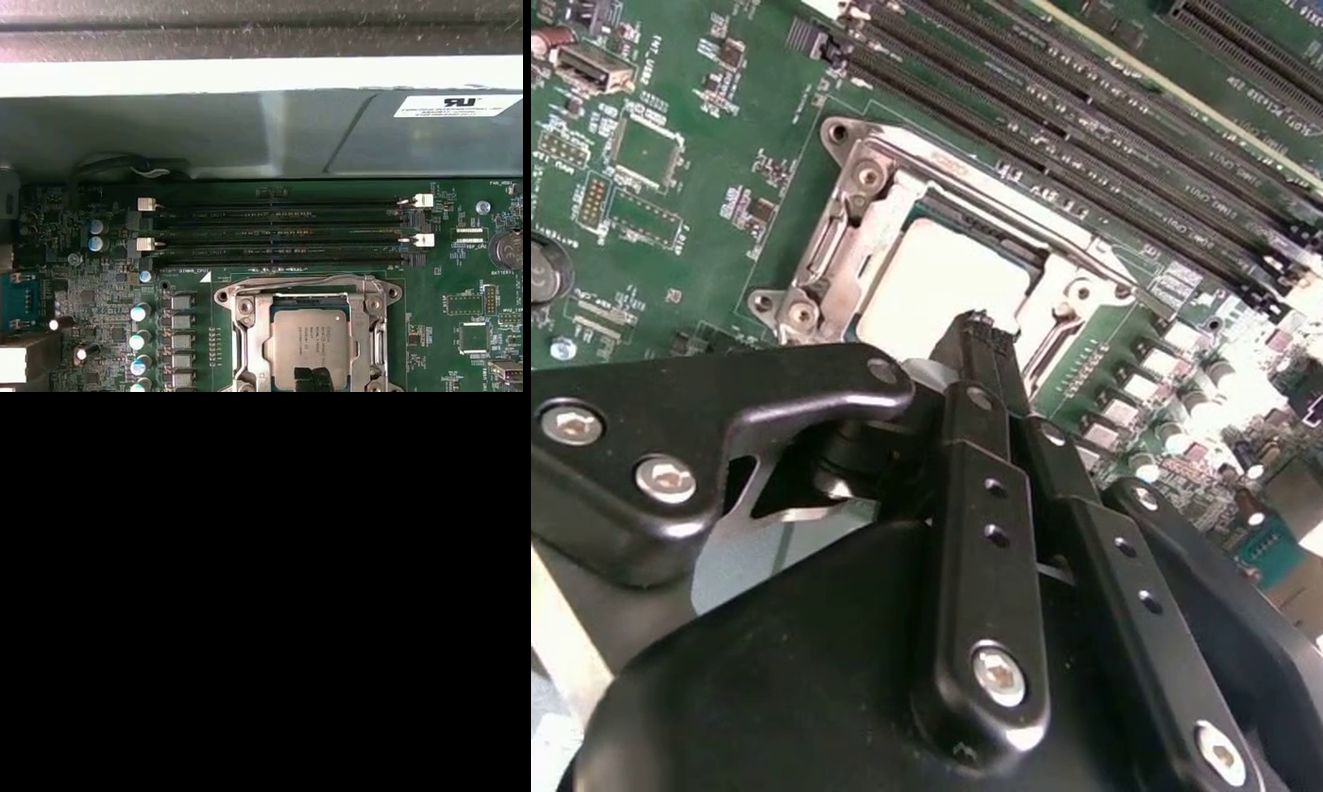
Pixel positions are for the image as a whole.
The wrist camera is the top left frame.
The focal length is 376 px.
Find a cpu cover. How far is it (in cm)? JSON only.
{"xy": [306, 290], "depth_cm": 20.4}
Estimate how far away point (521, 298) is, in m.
0.209
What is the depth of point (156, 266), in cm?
20.0
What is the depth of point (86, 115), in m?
0.117
